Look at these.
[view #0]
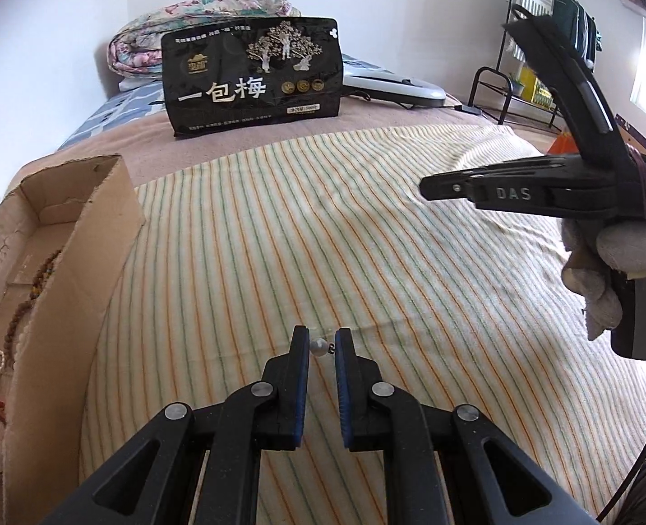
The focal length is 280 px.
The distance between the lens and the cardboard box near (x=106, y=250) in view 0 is 0.140m.
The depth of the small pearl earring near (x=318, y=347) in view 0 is 0.122m.
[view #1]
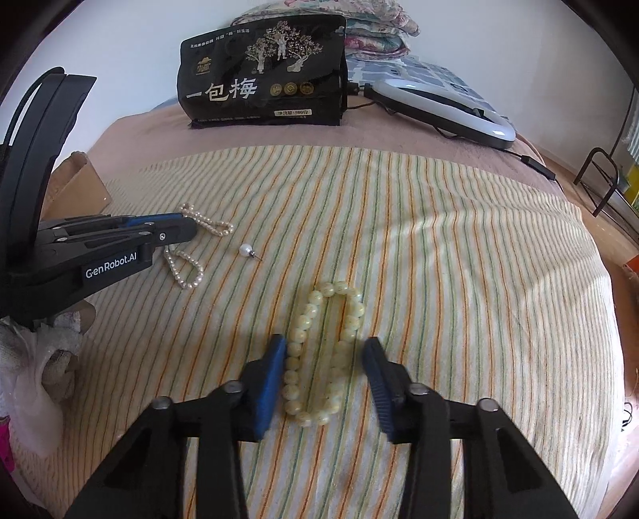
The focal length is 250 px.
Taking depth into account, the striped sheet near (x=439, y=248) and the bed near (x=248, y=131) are 0.257m apart.
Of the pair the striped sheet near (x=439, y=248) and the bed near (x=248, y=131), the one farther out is the bed.
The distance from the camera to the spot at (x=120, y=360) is 0.114m.
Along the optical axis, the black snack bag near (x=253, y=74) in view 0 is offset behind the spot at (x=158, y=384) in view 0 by 0.170m.
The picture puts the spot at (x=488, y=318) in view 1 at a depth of 0.126m.
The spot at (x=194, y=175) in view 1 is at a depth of 0.206m.
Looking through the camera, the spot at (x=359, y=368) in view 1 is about 0.116m away.
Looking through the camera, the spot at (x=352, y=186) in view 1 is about 0.185m away.
